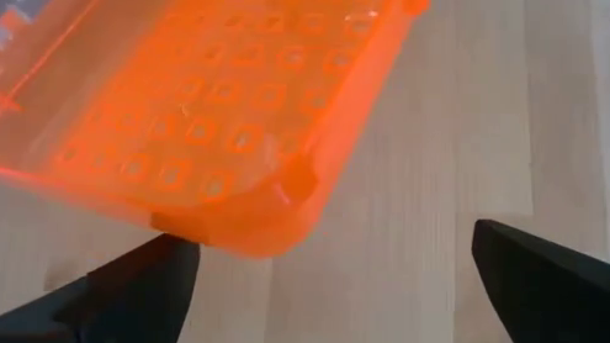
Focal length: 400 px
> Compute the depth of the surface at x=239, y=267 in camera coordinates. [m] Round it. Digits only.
0.18
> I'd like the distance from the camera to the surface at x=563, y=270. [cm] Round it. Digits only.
8
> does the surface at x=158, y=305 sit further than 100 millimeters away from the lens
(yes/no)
No.
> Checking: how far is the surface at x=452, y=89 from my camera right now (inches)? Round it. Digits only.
9
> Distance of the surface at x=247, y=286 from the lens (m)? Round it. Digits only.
0.18
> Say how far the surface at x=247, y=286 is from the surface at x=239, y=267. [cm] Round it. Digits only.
1
